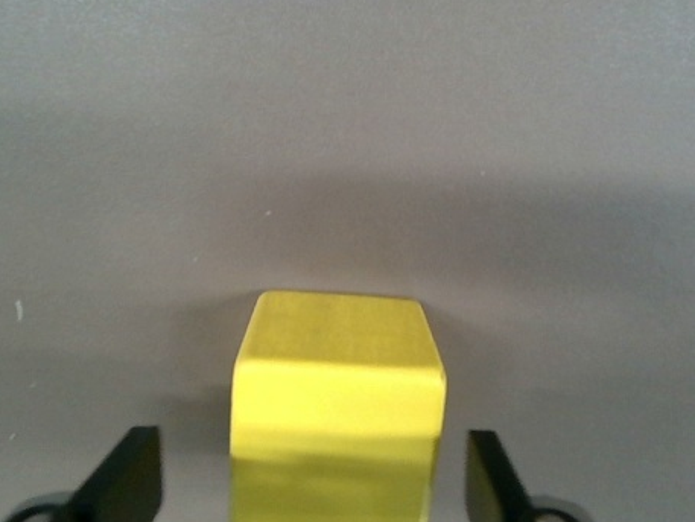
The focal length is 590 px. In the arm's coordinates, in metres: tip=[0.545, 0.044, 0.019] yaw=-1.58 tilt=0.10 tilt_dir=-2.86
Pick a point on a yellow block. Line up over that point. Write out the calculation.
Yellow block: pixel (338, 393)
Spot straight below the gripper: (319, 451)
Gap right in the image ≈ 0.005 m
Gap up in the image ≈ 0.028 m
Image right, in the arm's axes = (cos(yaw), sin(yaw)) = (cos(-1.58), sin(-1.58)) = (-0.009, -1.000)
Image up, in the arm's axes = (-sin(yaw), cos(yaw)) = (1.000, -0.009)
Move = gap right × image right + gap up × image up = 0.005 × (-0.009, -1.000) + 0.028 × (1.000, -0.009) = (0.028, -0.005) m
Target = tip + move = (0.545, 0.044) + (0.028, -0.005) = (0.573, 0.039) m
Distance to move = √(0.028² + (-0.005)²) = 0.028 m
Already lined up (within 0.02 m)? 0.028 ≥ 0.02, so no
